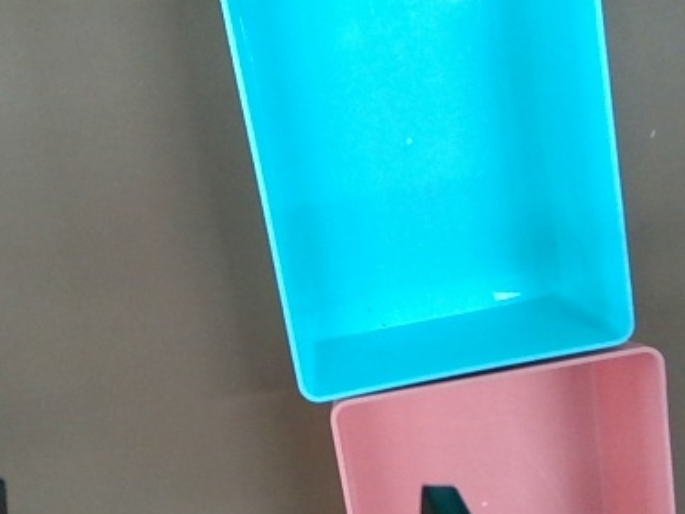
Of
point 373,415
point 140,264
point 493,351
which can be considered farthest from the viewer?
point 373,415

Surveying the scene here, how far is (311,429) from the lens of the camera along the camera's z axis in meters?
0.614

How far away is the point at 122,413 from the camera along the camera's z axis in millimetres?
593

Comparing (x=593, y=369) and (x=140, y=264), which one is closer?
(x=140, y=264)

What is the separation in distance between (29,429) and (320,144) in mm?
350

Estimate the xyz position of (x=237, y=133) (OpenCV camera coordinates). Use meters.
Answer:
(-0.085, -0.099, 0.558)

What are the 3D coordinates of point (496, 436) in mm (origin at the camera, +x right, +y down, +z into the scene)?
(133, 157, 633)

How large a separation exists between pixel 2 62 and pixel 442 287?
1.315ft

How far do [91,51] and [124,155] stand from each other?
0.278 feet

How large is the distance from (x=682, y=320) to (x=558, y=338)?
15.9 cm

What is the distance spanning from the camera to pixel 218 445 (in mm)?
608

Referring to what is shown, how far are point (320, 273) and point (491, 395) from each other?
0.603 feet

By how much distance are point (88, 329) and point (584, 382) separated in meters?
0.427

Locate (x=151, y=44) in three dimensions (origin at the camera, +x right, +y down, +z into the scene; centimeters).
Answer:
(-15.0, -16.7, 53.7)

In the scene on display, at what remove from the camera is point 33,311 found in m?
0.567

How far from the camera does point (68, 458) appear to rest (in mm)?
596

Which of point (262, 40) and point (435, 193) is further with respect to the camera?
point (435, 193)

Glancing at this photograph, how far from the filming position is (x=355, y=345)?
57.7cm

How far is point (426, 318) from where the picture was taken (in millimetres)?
606

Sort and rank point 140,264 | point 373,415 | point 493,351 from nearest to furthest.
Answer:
1. point 493,351
2. point 140,264
3. point 373,415

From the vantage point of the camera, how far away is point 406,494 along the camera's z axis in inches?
25.01

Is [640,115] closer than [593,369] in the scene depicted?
Yes

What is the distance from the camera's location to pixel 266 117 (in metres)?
0.556
